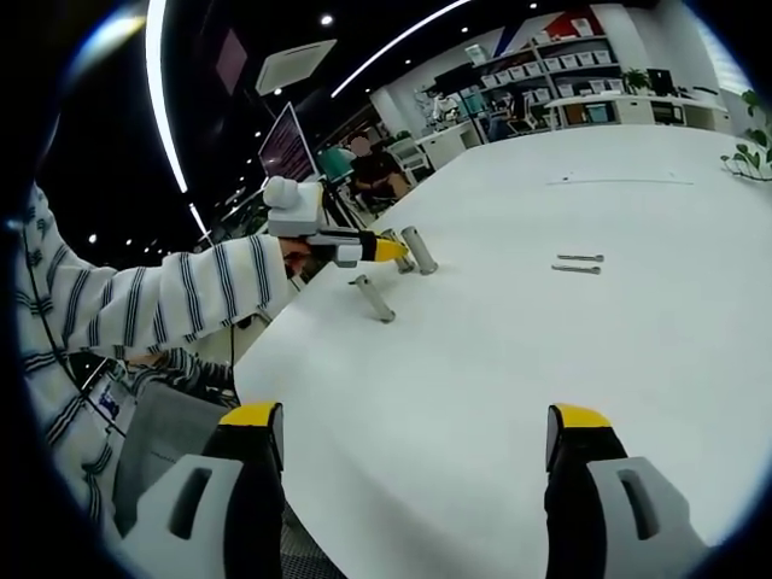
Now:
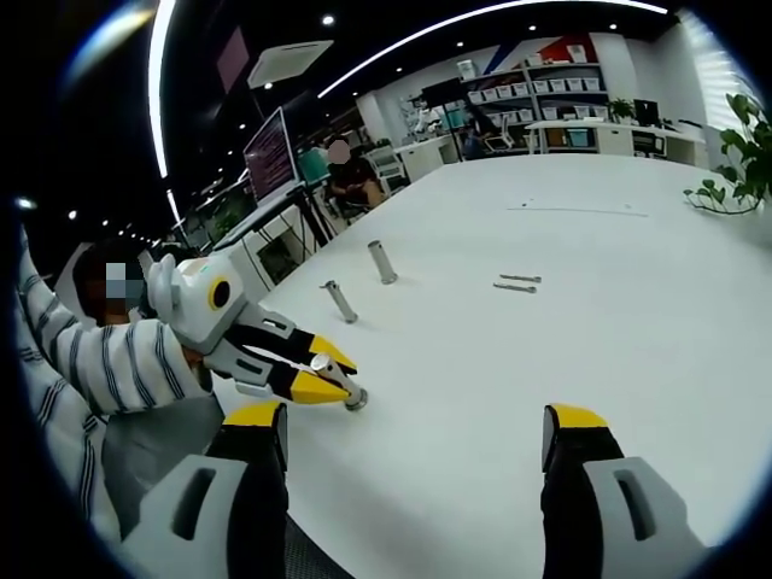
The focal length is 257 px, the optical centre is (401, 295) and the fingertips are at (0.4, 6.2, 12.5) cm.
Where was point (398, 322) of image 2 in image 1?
[443, 318]
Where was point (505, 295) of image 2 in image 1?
[566, 278]
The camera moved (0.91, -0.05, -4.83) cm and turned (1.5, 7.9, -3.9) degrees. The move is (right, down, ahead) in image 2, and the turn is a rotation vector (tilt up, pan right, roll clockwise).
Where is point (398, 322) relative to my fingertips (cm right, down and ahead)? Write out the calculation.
Match in image 1: (443, 318)
Lens distortion: small
Corrected for the turn = (443, 318) rotated by (-1.5, -7.9, 3.9) degrees = (405, 326)
Disparity in x = 405 − 398 = 7 px, too small to triangulate
Estimated depth ≈ 30.5 cm
Right of the camera = (x − centre x) × depth ÷ focal length = (398 − 401) × 30.5 ÷ 257 = -0.4 cm
Down from the camera = (y − centre y) × depth ÷ focal length = (322 − 295) × 30.5 ÷ 257 = 3.2 cm
From the fingertips = (right, down, depth) − fingertips = (-0.4, 3.2, 30.5) − (0.4, 6.2, 12.5) = (-0.8, -3.0, 18.0) cm
Would the fingertips close on that exact spot? no
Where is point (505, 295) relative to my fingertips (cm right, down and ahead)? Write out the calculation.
Match in image 1: (566, 278)
Lens distortion: too large to triangulate
Estimated depth ≈ 27.5 cm
Right of the camera ≈ 11.8 cm
Down from the camera ≈ 0.1 cm
From the fingertips = (right, down, depth) − fingertips = (11.8, 0.1, 27.5) − (0.4, 6.2, 12.5) = (11.4, -6.1, 15.0) cm
Would the fingertips close on that exact spot? no
